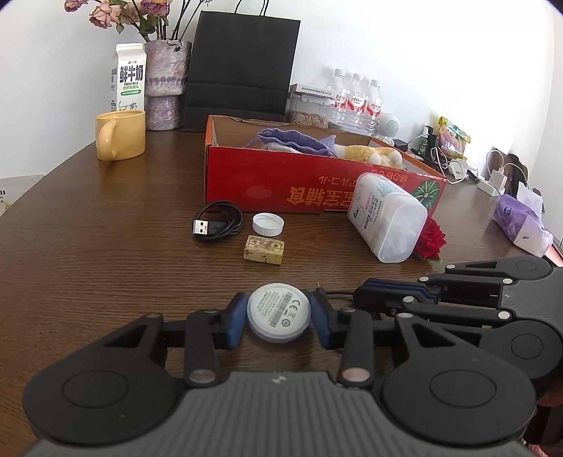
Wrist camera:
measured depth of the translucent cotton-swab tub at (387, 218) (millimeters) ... 224
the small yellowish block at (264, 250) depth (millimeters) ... 211
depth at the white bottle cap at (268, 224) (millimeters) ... 251
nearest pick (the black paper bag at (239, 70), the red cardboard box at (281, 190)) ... red cardboard box
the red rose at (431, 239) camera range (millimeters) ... 249
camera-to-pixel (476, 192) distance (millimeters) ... 649
